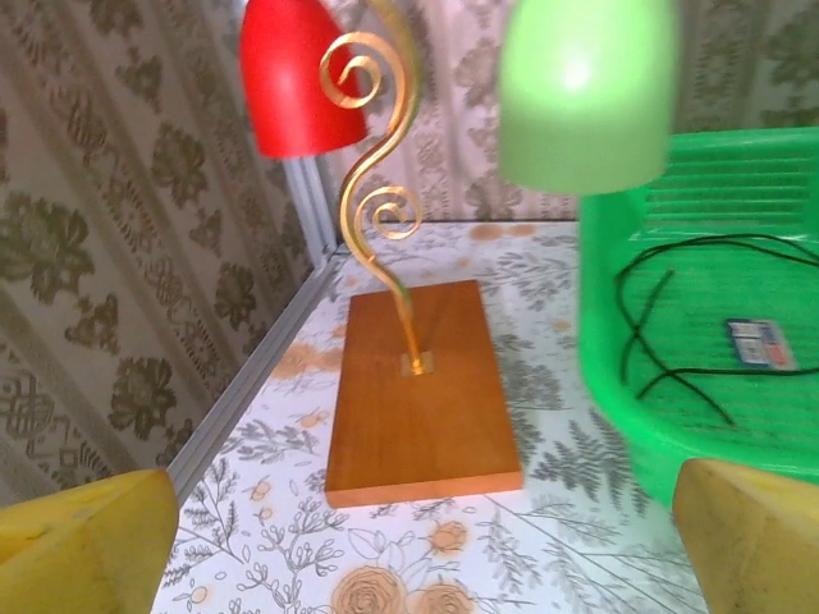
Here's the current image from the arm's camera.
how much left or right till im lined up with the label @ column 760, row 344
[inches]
9.8 inches to the right, approximately.
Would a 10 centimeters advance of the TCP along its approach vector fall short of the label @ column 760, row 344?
yes
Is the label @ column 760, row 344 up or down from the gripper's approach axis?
It's down in the gripper's frame.
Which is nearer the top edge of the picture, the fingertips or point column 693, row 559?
The fingertips are closer to the top edge than point column 693, row 559.
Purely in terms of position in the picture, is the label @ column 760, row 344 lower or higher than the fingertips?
In the picture, the label @ column 760, row 344 appears higher than the fingertips.
